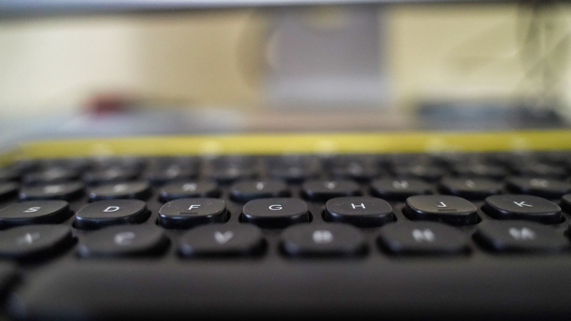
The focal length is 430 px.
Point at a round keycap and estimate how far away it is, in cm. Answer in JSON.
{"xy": [124, 241], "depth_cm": 7.5}
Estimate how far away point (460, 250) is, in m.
0.072
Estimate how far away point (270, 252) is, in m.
0.075
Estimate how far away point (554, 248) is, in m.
0.073
